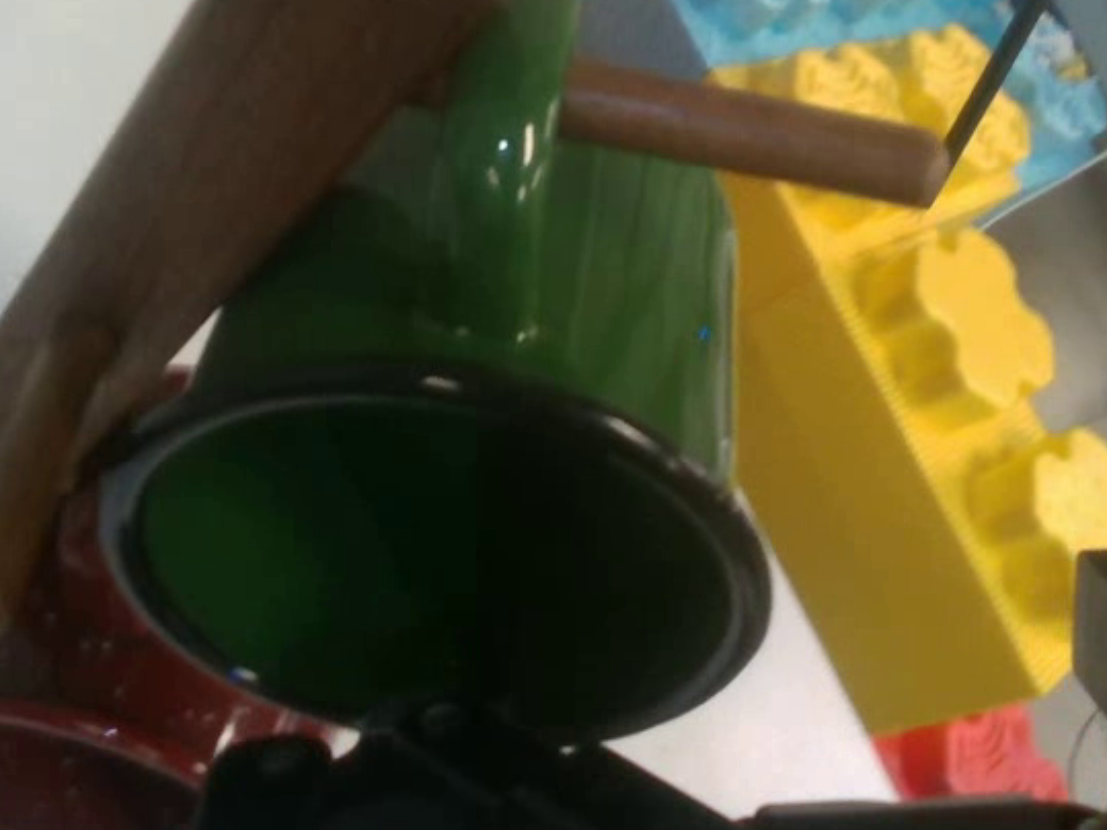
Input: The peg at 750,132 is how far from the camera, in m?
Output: Roughly 0.145 m from the viewpoint.
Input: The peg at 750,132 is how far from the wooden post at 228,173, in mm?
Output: Looks like 65 mm.
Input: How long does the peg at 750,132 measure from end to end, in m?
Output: My estimate is 0.046 m.
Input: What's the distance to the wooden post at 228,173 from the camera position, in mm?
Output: Estimated at 157 mm.
